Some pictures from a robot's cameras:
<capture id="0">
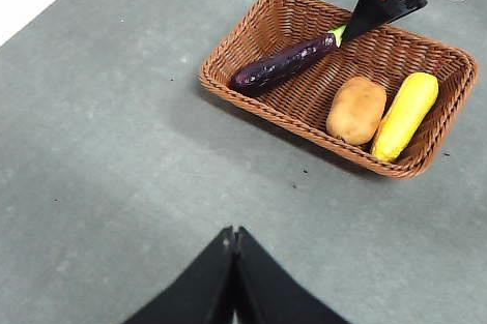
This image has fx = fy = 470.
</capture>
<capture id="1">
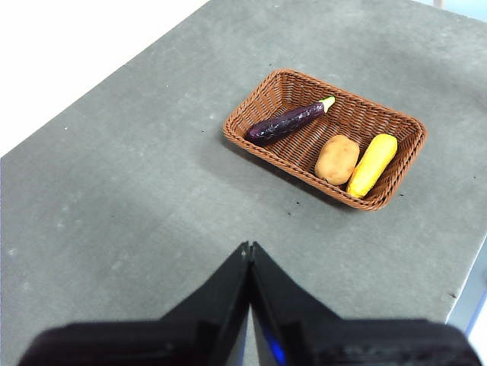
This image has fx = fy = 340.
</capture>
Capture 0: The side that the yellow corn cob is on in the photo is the right.
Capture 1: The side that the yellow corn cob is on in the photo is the right.
